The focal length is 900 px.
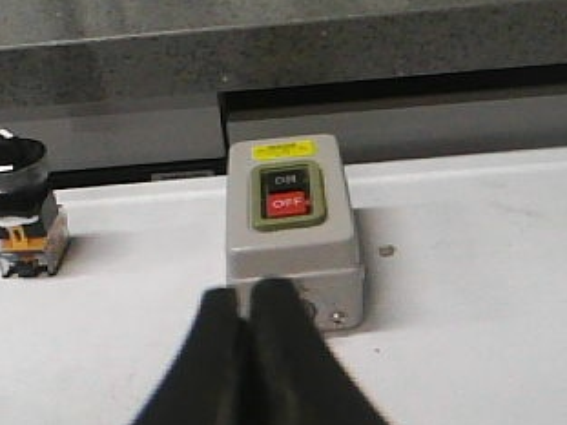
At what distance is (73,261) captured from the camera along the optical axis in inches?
18.66

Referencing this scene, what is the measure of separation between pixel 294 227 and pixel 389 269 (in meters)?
0.074

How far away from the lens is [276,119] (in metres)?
0.529

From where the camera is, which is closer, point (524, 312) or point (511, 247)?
point (524, 312)

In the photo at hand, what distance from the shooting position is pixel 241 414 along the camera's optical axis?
85mm

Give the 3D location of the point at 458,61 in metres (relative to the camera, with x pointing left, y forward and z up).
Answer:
(-0.097, 0.496, 0.084)

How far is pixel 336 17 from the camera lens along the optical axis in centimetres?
48.5

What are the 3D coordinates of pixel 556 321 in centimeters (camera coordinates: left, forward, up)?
(-11.7, 40.4, -4.6)

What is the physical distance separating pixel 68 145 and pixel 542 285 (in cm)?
28.1

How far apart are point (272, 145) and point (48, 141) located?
156 mm

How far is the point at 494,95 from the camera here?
52.5 centimetres

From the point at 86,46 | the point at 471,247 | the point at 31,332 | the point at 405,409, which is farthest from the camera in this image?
the point at 86,46

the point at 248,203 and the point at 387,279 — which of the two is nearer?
the point at 248,203

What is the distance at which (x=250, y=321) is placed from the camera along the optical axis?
3.99 inches

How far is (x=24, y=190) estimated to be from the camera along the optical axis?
1.443 ft

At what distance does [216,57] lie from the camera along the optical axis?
0.495m

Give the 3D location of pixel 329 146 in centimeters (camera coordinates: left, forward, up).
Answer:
(-2.3, 45.3, 3.3)

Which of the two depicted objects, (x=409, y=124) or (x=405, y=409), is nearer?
(x=405, y=409)

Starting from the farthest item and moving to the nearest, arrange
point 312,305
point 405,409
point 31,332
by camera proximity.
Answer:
point 31,332
point 312,305
point 405,409

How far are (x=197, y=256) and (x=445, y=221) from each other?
13.0 centimetres

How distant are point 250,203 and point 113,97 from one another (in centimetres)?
14.1

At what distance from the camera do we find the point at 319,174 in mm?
428

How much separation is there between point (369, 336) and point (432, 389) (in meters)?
0.041
